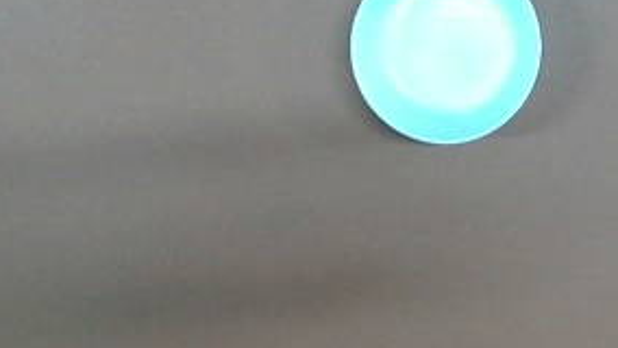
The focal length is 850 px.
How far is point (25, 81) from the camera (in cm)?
59.1
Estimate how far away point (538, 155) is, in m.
0.587
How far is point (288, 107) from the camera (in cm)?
58.7
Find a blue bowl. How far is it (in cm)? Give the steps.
Position in the image: (447, 35)
Edge pixels: (351, 46), (540, 46)
Span in pixels = 540 - 351 = 189 px
Real span ≈ 12.4 cm
Depth = focal length × real span / span in pixels = 850 × 12.4 / 189 = 55.8 cm
